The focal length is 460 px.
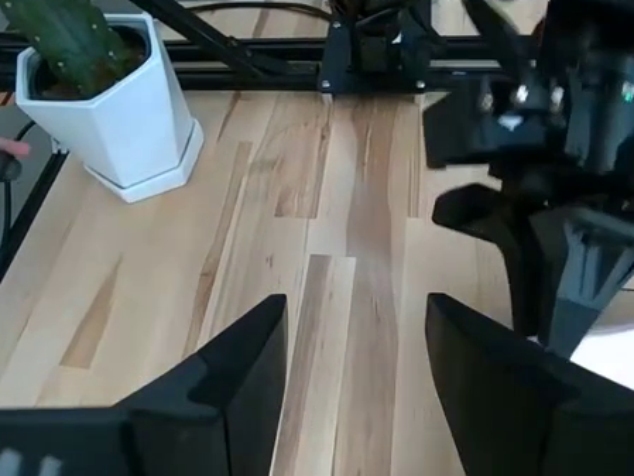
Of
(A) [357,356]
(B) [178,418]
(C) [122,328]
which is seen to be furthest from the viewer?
(C) [122,328]

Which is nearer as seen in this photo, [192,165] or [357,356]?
[357,356]

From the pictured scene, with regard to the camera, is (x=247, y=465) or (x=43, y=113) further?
(x=43, y=113)

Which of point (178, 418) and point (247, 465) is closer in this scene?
point (178, 418)

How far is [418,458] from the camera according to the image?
13.40 inches

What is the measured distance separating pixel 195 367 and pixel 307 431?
32.1 cm

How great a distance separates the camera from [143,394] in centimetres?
6.2

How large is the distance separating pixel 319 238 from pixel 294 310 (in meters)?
0.077

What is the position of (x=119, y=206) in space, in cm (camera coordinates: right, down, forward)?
(-21.6, -3.4, 50.1)

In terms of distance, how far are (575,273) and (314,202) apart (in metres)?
0.290

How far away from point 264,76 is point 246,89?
0.106 feet

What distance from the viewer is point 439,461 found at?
33.8 centimetres

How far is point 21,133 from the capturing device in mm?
576

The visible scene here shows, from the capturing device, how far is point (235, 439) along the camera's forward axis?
0.062 m

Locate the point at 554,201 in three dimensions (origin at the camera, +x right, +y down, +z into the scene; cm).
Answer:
(12.2, -1.9, 23.5)

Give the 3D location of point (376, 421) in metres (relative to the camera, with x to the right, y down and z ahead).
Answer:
(0.046, 0.143, 0.358)

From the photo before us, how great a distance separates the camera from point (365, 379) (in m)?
0.375

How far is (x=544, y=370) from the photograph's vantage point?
69mm

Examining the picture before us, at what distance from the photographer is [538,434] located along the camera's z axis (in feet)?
0.204

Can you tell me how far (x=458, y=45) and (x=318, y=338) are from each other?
1.236 ft

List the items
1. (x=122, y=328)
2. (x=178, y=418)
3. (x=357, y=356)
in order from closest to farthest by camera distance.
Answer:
(x=178, y=418)
(x=357, y=356)
(x=122, y=328)

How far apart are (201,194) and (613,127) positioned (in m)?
0.389

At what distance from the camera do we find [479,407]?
0.259 feet
